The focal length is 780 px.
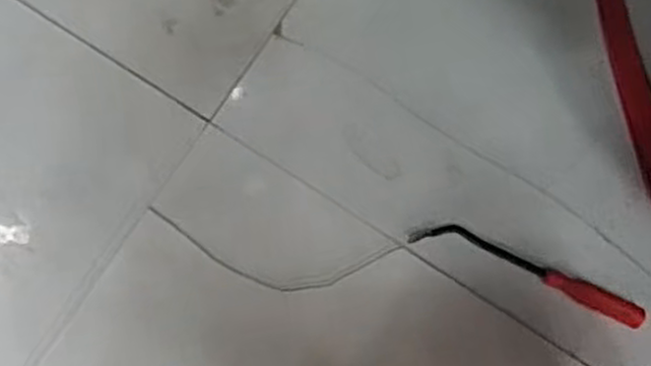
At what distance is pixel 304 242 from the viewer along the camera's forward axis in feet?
2.409

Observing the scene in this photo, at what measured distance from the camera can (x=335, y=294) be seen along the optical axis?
2.375 ft

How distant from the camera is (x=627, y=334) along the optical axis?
2.264ft

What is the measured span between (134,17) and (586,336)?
0.531 metres

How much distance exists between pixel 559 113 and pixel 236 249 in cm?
33.7

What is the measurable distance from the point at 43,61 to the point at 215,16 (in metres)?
0.171

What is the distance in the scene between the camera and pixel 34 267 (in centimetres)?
74.3

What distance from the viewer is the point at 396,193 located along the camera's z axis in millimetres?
739

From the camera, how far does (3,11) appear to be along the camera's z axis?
0.776 metres

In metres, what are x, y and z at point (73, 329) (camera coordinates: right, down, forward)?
(-0.234, 0.136, 0.740)

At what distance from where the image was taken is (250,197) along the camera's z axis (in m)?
0.741

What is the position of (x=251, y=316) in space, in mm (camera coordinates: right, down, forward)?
(-68, 123, 723)

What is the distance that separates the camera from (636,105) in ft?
2.370

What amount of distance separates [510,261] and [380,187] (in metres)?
0.140

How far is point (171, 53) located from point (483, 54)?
1.008 feet

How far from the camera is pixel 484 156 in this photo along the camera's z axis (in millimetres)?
734

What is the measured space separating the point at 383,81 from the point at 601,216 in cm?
24.6

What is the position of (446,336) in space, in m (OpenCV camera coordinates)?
(0.112, 0.142, 0.715)
